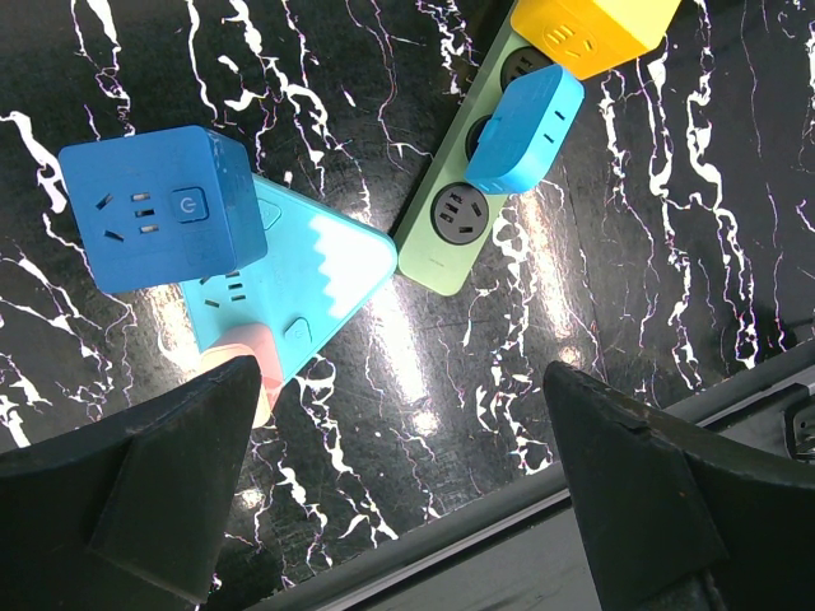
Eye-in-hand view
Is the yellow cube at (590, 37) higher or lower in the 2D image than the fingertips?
Higher.
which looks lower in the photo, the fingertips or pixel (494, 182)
The fingertips.
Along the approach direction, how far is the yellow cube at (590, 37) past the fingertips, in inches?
~7.6in.
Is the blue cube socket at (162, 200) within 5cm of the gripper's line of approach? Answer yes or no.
No.
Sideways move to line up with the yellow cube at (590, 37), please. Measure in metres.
Right: 0.095m.
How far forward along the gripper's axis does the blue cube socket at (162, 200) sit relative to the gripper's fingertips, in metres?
~0.076m.
